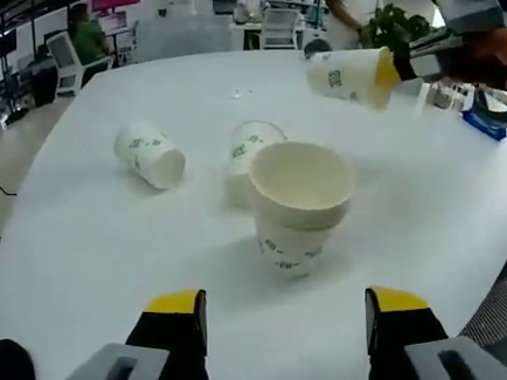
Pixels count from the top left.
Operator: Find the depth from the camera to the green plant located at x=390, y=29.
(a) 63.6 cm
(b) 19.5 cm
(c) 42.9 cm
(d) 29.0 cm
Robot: (a) 63.6 cm
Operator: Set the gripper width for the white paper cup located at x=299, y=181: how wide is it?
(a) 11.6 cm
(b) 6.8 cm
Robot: (b) 6.8 cm
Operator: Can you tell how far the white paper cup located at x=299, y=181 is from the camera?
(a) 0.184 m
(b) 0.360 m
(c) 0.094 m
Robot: (a) 0.184 m
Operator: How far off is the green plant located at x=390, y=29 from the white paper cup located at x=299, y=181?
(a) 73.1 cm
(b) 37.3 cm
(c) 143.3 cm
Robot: (a) 73.1 cm
